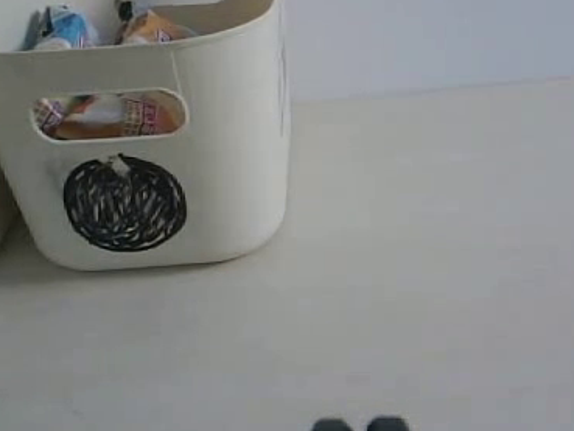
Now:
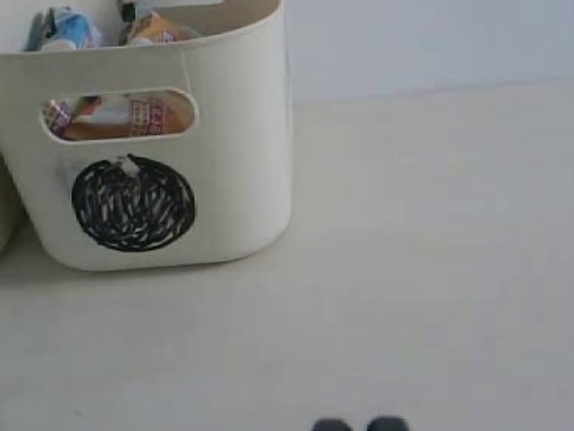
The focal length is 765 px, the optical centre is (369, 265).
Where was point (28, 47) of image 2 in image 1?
[23, 46]
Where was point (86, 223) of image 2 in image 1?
[78, 222]
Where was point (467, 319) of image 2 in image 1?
[460, 320]
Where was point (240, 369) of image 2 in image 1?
[231, 370]
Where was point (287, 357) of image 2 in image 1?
[278, 357]
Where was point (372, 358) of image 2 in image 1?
[363, 359]
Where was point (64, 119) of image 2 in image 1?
[56, 118]
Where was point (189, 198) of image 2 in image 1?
[179, 198]
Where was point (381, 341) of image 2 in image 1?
[373, 342]
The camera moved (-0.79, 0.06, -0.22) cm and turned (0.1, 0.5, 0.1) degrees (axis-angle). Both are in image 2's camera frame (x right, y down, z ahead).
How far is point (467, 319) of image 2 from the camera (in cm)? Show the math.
Same point in image 1: (460, 320)
Lens distortion: small
With the camera's turn undone = (460, 320) rotated by (-0.1, -0.5, -0.1) degrees = (453, 321)
Shift in x = 453 - 467 = -14 px
Pixels from centre = 453 - 369 = 84 px
Depth = (focal length × move right - pixels from centre × move ahead) / shift = (765 × (-0.79) - 84 × (-0.22)) / (-14) = (-604.35 - (-18.48)) / (-14) = -585.87 / (-14) = 41.8 cm
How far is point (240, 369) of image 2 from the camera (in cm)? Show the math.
Same point in image 1: (231, 370)
Lens distortion: small
With the camera's turn undone = (231, 370) rotated by (-0.1, -0.5, -0.1) degrees = (224, 372)
Shift in x = 224 - 240 = -16 px
Pixels from centre = 224 - 369 = -145 px
Depth = (focal length × move right - pixels from centre × move ahead) / shift = (765 × (-0.79) - (-145) × (-0.22)) / (-16) = (-604.35 - 31.9) / (-16) = -636.25 / (-16) = 39.8 cm
